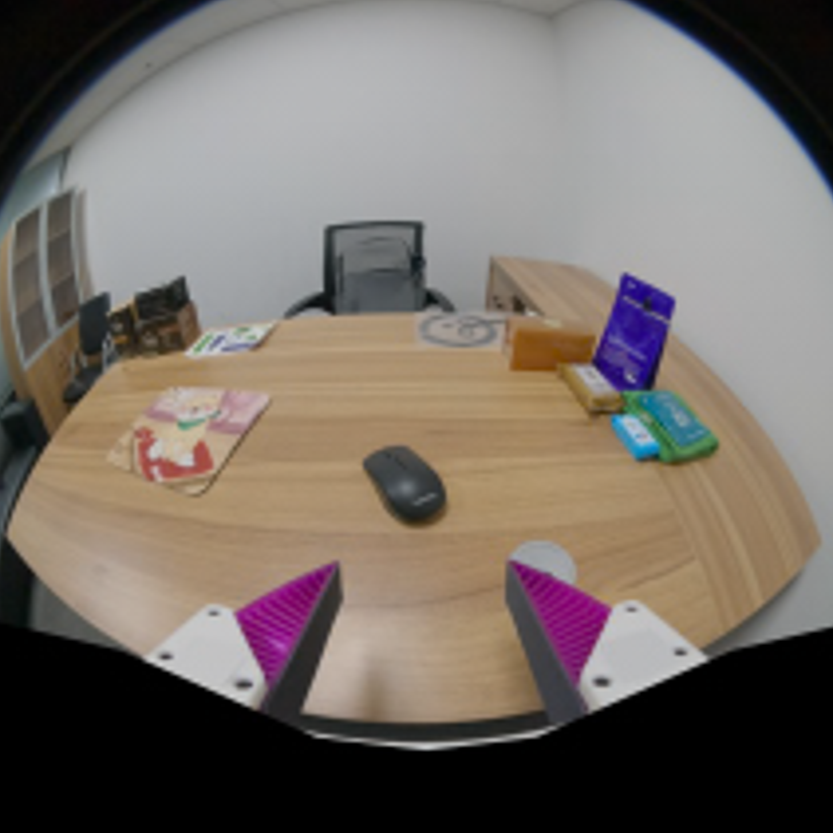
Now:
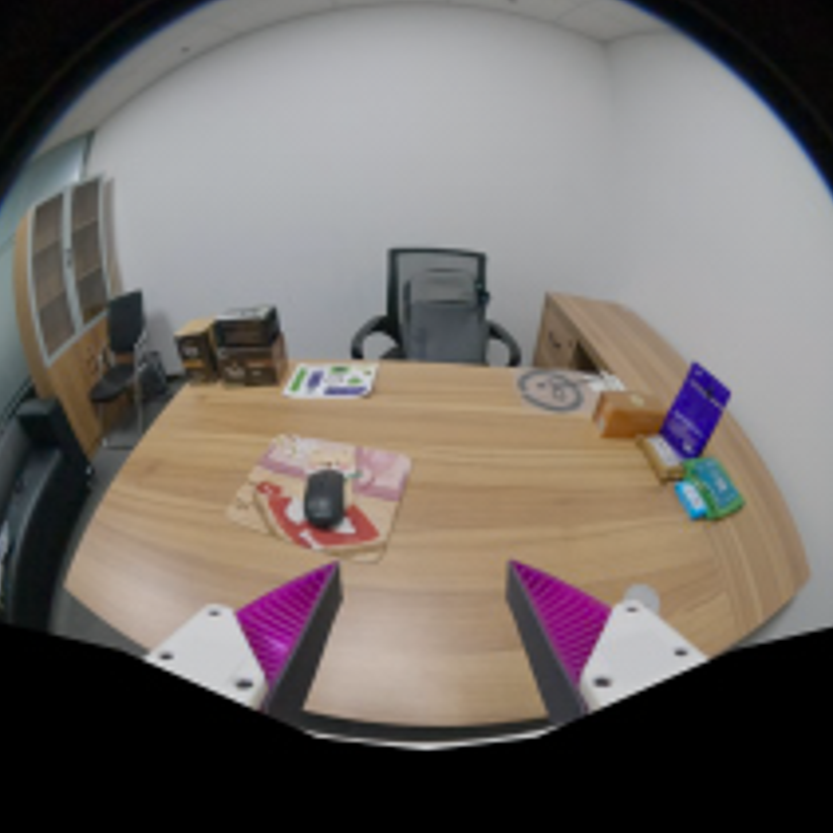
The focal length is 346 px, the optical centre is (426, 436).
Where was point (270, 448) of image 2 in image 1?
[157, 400]
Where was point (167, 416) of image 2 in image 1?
[96, 388]
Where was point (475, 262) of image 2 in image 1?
[412, 231]
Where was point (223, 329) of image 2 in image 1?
[139, 302]
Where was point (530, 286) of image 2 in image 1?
[480, 257]
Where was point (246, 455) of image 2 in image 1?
[138, 409]
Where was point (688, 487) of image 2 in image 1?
[630, 420]
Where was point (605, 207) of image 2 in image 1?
[556, 172]
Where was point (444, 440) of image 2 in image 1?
[314, 378]
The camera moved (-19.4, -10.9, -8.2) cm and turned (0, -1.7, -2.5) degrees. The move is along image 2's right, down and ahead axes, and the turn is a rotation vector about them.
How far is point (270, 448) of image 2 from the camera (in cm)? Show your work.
Match in image 1: (157, 400)
Lens distortion: too large to triangulate
Depth by eye ≈ 58.1 cm
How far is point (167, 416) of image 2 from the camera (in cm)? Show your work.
Match in image 1: (96, 388)
Lens distortion: too large to triangulate
Depth by eye ≈ 63.5 cm
